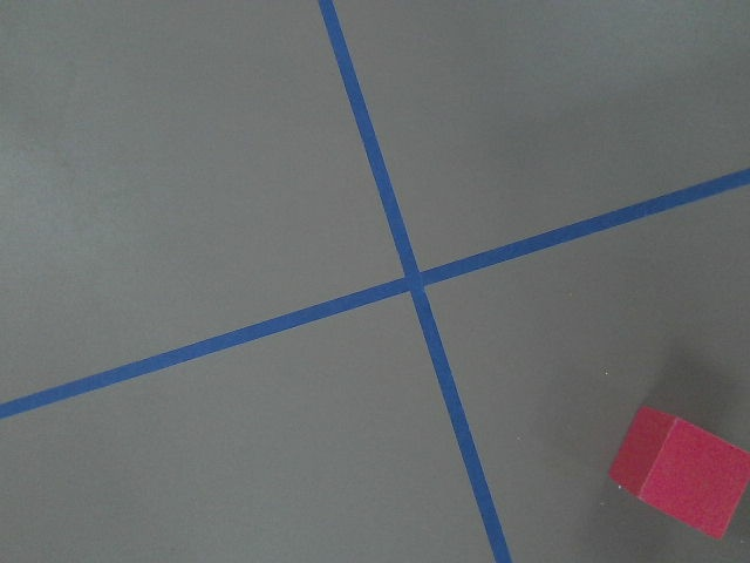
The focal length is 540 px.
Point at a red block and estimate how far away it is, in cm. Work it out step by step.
Pixel: (680, 468)
Edges: (661, 512), (702, 429)
Apparent size = √((702 − 661)² + (512 − 429)²) = 93 px
True size ≈ 5.1 cm
Distance = focal length × true size / apparent size = 540 × 5.1 / 93 = 29.6 cm
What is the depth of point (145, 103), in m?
0.394
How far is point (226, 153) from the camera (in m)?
0.387
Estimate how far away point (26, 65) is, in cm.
40.3
